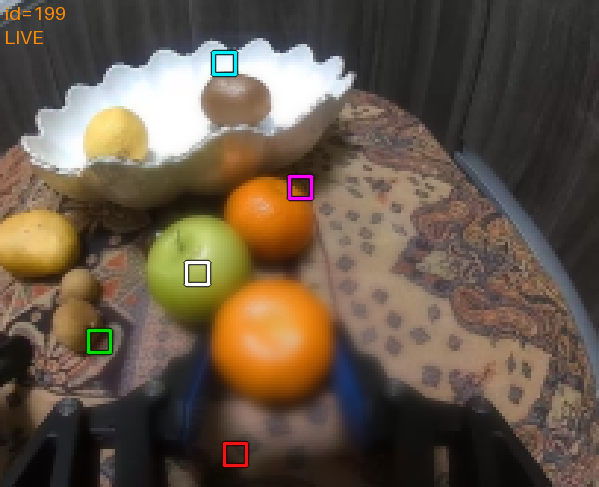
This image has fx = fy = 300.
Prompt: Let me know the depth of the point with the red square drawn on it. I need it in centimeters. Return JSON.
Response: {"estimate_cm": 9.6}

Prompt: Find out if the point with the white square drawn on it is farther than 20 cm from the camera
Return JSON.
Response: {"estimate": false}

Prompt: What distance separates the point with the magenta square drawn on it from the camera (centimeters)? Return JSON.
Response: {"estimate_cm": 21.1}

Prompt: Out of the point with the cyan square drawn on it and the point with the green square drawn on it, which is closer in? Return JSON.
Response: {"estimate": "point with the green square drawn on it"}

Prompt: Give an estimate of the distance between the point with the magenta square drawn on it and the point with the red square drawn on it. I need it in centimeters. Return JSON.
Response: {"estimate_cm": 16.9}

